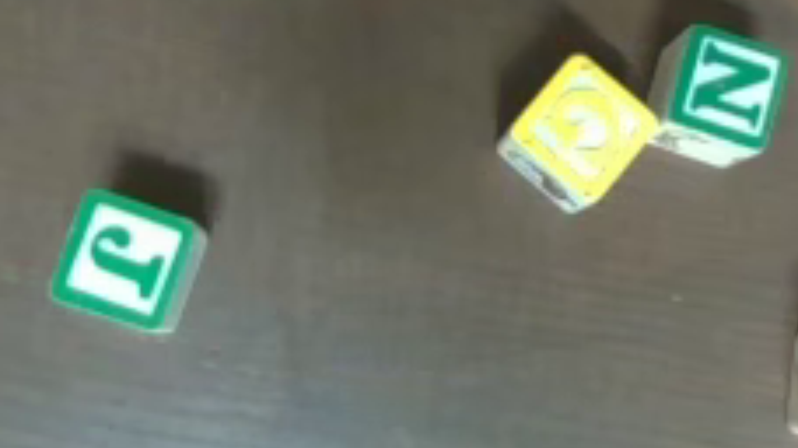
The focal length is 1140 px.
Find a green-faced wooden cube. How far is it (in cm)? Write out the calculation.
Location: (138, 246)
Endpoints: (69, 243), (192, 284)
Span in pixels = √((192 - 69)² + (284 - 243)²) = 130 px
Real span ≈ 3.3 cm
Depth = focal length · real span / span in pixels = 1140 · 3.3 / 130 = 28.9 cm
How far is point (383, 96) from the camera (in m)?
0.33
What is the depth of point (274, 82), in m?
0.33
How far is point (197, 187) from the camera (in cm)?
32.4
